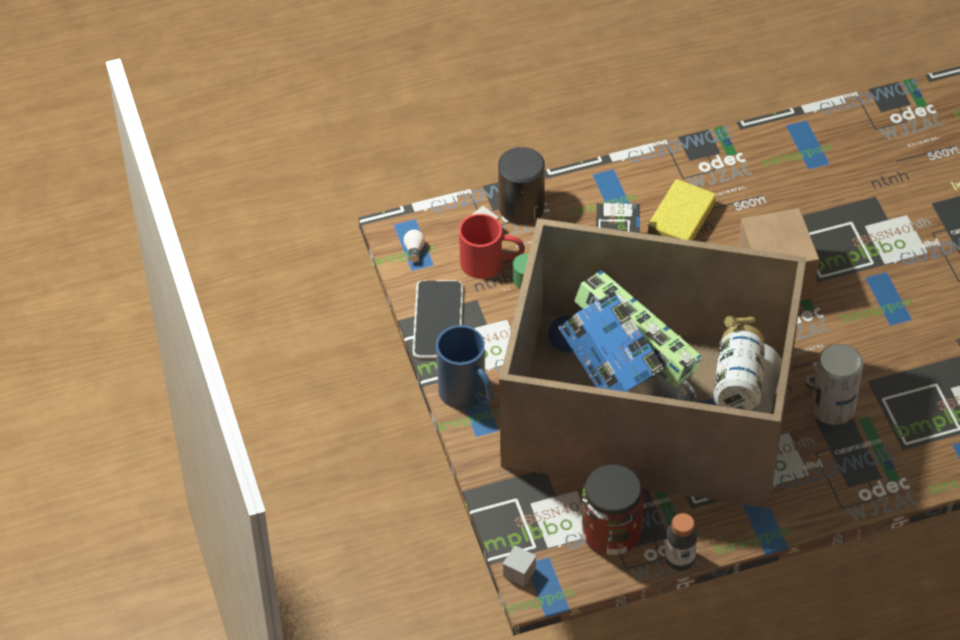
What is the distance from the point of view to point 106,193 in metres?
5.172

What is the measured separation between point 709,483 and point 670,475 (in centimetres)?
5.8

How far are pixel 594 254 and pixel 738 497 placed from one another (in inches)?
16.59

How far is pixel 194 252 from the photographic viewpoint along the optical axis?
5078mm

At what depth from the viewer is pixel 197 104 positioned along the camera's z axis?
531.1 cm

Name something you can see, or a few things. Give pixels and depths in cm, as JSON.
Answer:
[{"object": "box", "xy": [610, 345], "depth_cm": 378.5}]

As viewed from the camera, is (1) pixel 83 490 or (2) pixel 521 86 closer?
(1) pixel 83 490

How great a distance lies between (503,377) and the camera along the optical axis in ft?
12.315

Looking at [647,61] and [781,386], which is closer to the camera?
[781,386]

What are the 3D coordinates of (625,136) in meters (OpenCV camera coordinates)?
(0.288, -0.363, 5.242)

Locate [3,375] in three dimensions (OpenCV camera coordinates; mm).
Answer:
(-882, 103, 4906)

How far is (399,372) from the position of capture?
192.80 inches

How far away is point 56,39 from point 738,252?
6.684 feet

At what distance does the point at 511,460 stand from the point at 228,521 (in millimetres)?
440

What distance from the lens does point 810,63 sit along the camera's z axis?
17.568 ft

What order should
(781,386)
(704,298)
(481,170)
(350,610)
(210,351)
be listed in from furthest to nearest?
(481,170), (350,610), (704,298), (781,386), (210,351)

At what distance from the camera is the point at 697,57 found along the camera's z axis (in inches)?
211.39

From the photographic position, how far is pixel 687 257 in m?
3.917
